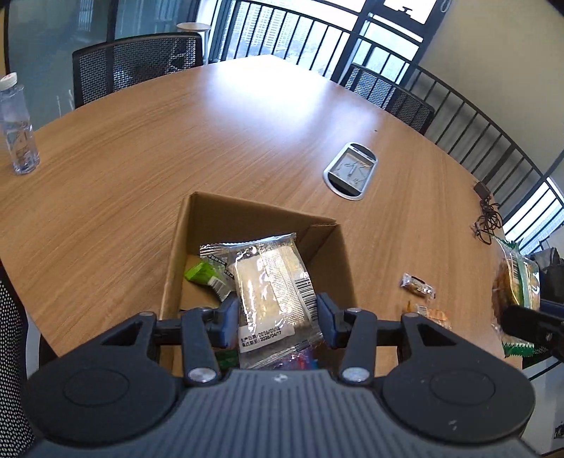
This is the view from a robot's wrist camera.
Question: Less than 1000 millimetres between the lens and pixel (386, 234)? (Y/N)
Answer: Y

Question: Give me the direct distance from pixel (160, 47) to pixel (89, 308). Answer in mm.
Answer: About 824 millimetres

Question: Range to pixel (465, 106) in mm?
Answer: About 1273 millimetres

Question: the depth at pixel (380, 440) in mm?
Answer: About 38 millimetres

Question: How far off is pixel (228, 157) from pixel (465, 106) in mm?
Answer: About 1729 millimetres

